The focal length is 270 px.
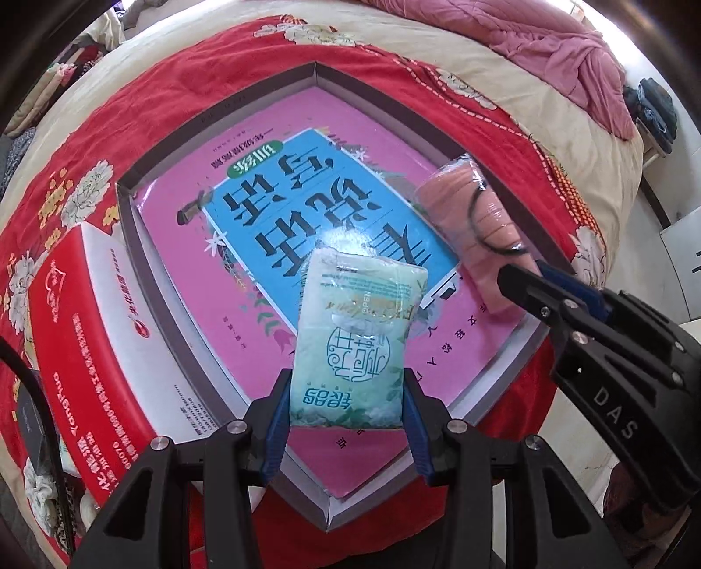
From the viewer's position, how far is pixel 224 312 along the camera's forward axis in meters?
0.16

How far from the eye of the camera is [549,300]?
0.313 feet

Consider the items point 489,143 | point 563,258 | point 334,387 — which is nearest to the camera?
point 334,387

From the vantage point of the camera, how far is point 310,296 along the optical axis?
4.20 inches

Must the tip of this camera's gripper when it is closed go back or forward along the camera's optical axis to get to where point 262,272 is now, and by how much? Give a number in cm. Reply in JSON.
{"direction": "forward", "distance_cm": 3.1}

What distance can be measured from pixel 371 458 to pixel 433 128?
227 millimetres

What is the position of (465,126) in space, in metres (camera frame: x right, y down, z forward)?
(0.112, -0.171, 0.196)

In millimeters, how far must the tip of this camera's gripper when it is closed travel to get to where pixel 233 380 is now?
71

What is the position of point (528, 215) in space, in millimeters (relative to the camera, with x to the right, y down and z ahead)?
(124, -63, 147)

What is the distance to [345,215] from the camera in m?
0.17

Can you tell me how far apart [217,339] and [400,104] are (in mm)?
218

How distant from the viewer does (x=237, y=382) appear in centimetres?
14.7

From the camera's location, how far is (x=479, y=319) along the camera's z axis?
15.8cm

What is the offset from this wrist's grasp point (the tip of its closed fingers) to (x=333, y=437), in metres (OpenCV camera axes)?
(-0.008, 0.040, 0.010)

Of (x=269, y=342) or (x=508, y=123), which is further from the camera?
(x=508, y=123)

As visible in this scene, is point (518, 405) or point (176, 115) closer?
point (518, 405)

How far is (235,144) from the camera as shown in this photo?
0.18 meters

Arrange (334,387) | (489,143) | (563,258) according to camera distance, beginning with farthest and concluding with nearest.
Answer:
1. (489,143)
2. (563,258)
3. (334,387)

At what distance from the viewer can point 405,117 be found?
0.17m

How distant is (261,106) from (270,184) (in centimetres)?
10.4

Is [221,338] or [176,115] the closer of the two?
[221,338]

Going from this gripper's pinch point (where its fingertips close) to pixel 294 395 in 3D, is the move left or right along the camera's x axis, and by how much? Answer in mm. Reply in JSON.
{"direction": "left", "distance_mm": 20}

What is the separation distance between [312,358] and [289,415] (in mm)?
25

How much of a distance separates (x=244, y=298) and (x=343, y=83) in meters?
0.21

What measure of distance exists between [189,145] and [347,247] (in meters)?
0.18

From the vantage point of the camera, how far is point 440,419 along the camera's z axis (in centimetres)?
8.2

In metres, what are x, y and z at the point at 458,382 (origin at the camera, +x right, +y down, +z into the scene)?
(0.067, 0.046, 0.149)
